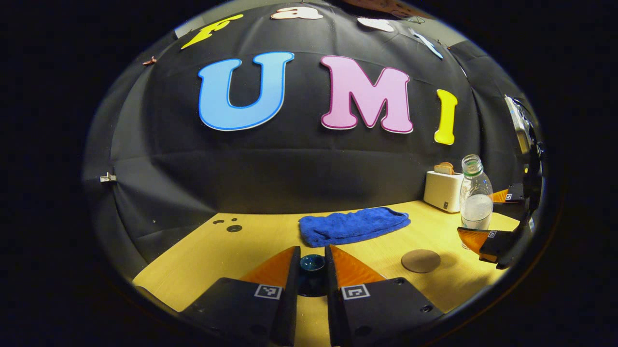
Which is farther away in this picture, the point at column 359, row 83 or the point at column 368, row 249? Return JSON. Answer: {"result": "point at column 359, row 83"}
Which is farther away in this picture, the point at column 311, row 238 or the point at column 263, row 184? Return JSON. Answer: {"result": "point at column 263, row 184"}
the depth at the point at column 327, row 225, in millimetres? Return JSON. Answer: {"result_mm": 434}
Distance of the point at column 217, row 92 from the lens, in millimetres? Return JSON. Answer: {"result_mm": 355}
